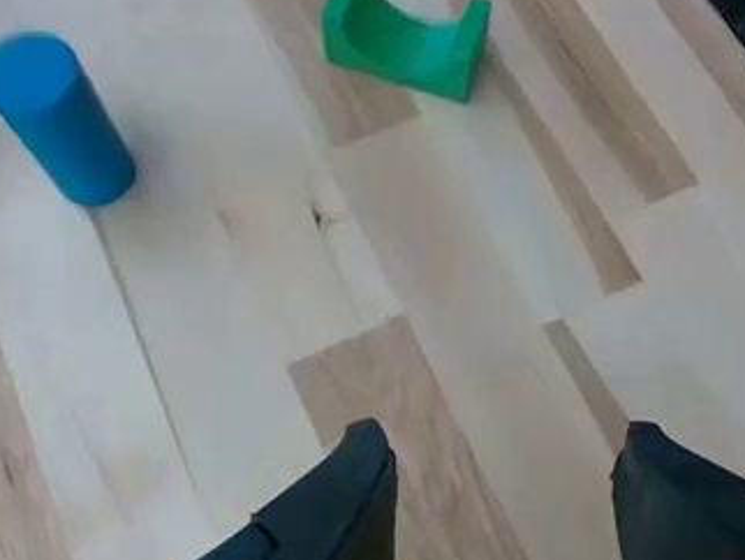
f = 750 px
- To have a horizontal scan of the image reach the blue cylinder located at (x=33, y=79) only after the green arch block located at (x=417, y=52), should it begin at the left or right edge? Return JSON.
- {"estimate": "right"}
- Quick one: tapping the green arch block located at (x=417, y=52) to move it nearer the blue cylinder located at (x=33, y=79). right or left side, as seen in the image? Return JSON.
- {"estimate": "right"}
